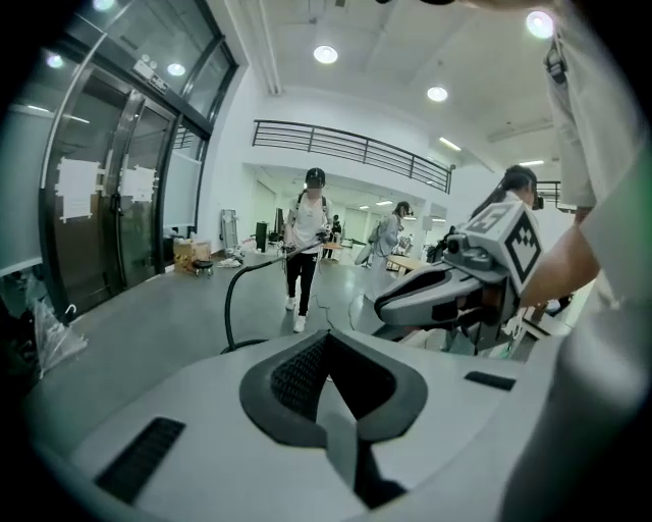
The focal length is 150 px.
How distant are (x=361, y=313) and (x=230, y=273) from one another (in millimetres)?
2295

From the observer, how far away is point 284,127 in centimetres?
353.0

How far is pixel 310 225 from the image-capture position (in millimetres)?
1525

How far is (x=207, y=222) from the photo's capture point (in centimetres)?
260.7

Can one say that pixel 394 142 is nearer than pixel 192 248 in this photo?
No

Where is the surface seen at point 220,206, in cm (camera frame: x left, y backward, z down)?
(240.6, -297.0, -114.3)

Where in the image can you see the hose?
[227, 299]

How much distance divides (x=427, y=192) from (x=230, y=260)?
231.50 inches

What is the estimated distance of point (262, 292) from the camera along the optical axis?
7.081ft

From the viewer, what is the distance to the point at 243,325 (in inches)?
54.86

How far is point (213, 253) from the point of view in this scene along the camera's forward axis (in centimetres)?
297.4

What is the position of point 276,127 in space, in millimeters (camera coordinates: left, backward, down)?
(1435, -3472, -3649)

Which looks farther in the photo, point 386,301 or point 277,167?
point 277,167

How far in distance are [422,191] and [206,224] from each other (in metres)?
5.936

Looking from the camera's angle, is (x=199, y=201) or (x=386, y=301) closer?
(x=386, y=301)

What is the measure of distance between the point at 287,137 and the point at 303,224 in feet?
12.490

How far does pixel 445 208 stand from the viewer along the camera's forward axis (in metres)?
4.579

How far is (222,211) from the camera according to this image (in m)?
3.007
